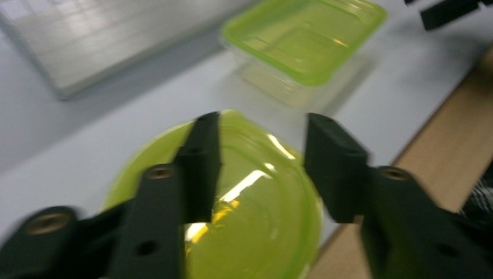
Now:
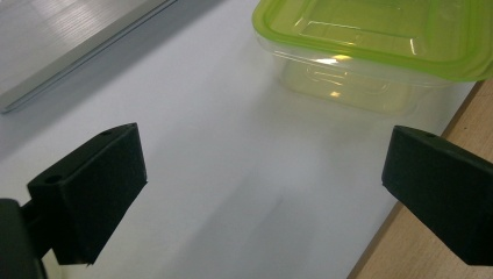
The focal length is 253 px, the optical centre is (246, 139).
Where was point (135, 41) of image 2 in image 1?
[173, 58]
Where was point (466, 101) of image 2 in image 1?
[410, 143]
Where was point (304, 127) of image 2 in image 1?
[300, 145]
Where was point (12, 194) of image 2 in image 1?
[74, 165]
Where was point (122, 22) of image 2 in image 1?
[166, 43]
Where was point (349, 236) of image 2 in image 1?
[325, 221]
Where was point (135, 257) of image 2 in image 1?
hidden
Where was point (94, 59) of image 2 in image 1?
[139, 68]
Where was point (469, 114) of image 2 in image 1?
[410, 152]
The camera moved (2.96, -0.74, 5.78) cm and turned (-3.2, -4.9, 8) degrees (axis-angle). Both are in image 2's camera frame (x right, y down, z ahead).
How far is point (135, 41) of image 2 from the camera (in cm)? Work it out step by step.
Match in image 1: (173, 58)
Lens distortion: small
Without the rotation = (173, 58) rotated by (3.2, 4.9, -8) degrees = (183, 54)
Shift in x = 183 - 135 = 48 px
Pixels from centre = 183 - 246 = -63 px
Depth = (focal length * move right - pixels from centre * move ahead) / shift = (253 * 2.96 - (-63) * 5.78) / 48 = (748.88 - (-364.14)) / 48 = 1113.02 / 48 = 23.2 cm
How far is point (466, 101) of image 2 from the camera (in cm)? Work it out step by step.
Match in image 1: (410, 143)
Lens distortion: small
Without the rotation = (410, 143) rotated by (3.2, 4.9, -8) degrees = (441, 103)
Shift in x = 441 - 466 = -25 px
Pixels from centre = 441 - 246 = 195 px
Depth = (focal length * move right - pixels from centre * move ahead) / shift = (253 * 2.96 - 195 * 5.78) / (-25) = (748.88 - 1127.1) / (-25) = -378.22 / (-25) = 15.1 cm
